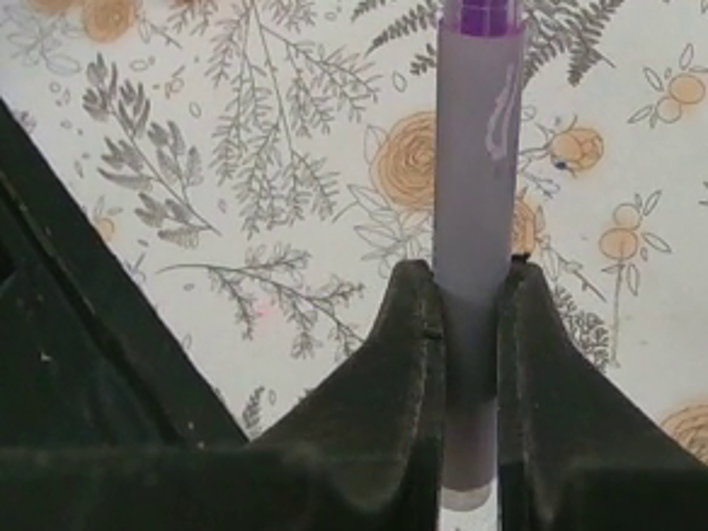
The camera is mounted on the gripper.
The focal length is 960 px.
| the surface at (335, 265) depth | 356 millimeters |
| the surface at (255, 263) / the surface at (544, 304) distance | 254 millimeters |
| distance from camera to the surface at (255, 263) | 370 millimeters |
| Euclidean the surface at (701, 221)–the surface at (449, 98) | 214 millimeters |
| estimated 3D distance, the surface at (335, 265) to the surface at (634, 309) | 110 millimeters |
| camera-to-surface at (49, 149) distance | 426 millimeters |
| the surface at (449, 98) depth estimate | 118 millimeters |
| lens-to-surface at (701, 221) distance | 305 millimeters |
